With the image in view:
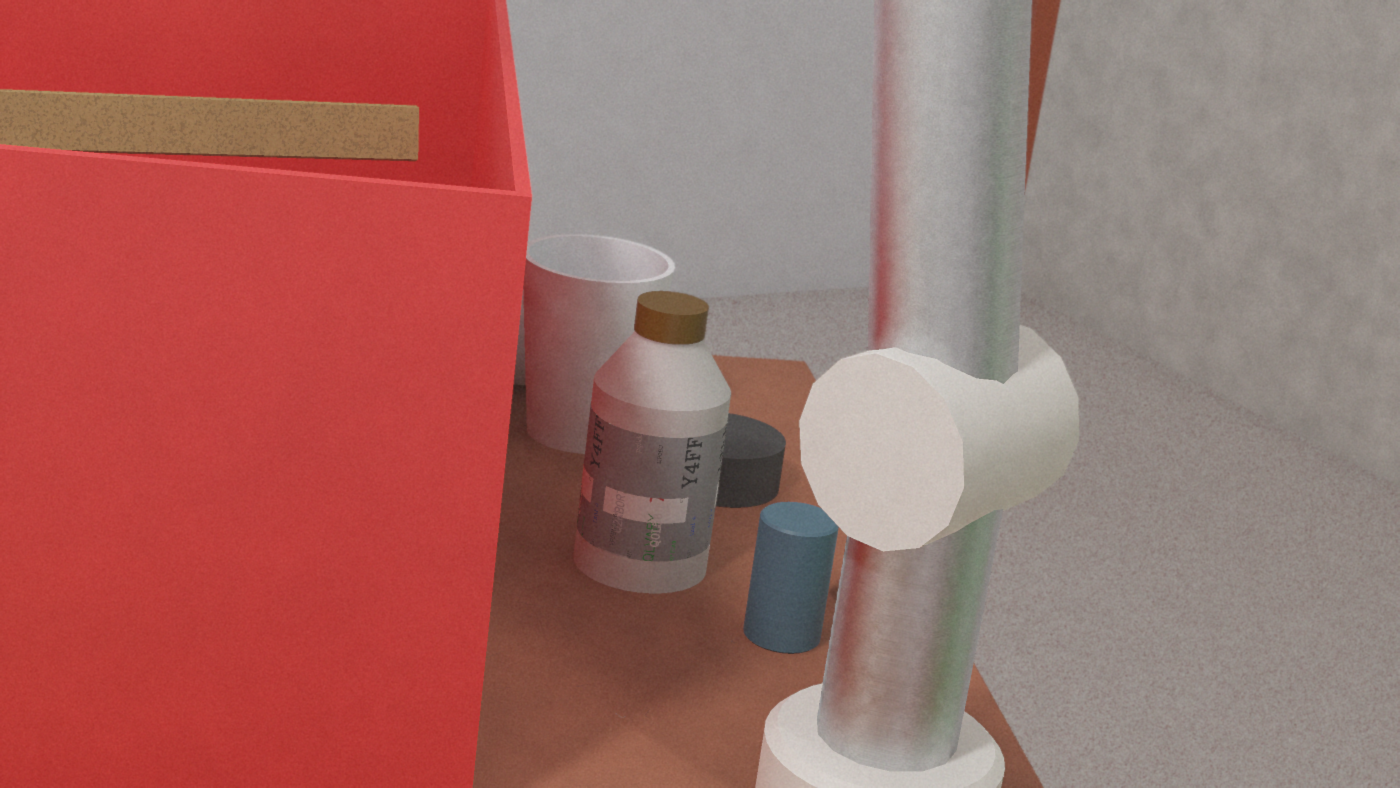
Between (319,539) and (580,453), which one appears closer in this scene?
(319,539)

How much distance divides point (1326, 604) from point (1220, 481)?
43.7 centimetres

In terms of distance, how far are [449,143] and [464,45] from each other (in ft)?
0.160

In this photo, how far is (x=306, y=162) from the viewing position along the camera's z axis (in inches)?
40.26

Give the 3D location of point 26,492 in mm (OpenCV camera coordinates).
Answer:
(-208, 30, 650)

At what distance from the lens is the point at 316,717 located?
0.689 meters

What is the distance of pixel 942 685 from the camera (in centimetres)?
70.1

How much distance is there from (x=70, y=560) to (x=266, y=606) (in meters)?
0.062

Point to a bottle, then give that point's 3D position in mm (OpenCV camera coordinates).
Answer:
(653, 452), at (-19, 24, 867)

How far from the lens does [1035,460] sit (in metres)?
0.680

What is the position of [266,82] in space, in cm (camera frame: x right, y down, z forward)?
(-20.7, -14.9, 100.6)

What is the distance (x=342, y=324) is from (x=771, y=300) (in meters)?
3.396

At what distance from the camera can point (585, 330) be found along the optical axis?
3.256 feet

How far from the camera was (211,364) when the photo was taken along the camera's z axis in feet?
2.103

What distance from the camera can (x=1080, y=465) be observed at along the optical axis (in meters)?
3.419

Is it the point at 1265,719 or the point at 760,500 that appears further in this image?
the point at 1265,719

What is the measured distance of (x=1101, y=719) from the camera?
261.7 cm

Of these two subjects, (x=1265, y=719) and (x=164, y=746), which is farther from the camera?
(x=1265, y=719)
